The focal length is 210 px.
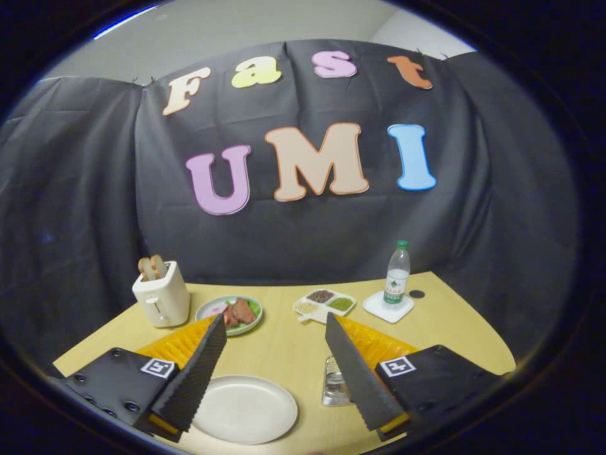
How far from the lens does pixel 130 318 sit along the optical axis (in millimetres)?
450

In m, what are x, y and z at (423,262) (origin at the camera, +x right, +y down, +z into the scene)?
(0.506, 0.158, 0.744)

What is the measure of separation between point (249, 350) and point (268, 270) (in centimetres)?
45.2

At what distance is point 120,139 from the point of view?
661 mm

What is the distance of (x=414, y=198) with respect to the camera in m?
0.701

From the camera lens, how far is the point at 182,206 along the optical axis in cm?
79.4

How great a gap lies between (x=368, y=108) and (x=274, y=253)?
765 millimetres

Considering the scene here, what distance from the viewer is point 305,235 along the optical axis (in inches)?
30.74

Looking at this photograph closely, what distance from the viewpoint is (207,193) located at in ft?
2.539

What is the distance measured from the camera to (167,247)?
847 millimetres

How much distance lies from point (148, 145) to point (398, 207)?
1191 millimetres

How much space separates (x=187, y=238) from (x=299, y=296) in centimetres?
57.8

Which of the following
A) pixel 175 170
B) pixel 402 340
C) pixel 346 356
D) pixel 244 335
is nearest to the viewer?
pixel 346 356

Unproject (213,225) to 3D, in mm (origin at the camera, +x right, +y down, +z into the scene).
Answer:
(-369, -10, 802)

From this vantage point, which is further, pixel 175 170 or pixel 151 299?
pixel 175 170

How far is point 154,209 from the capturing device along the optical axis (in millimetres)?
808

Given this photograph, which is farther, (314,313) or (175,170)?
(175,170)
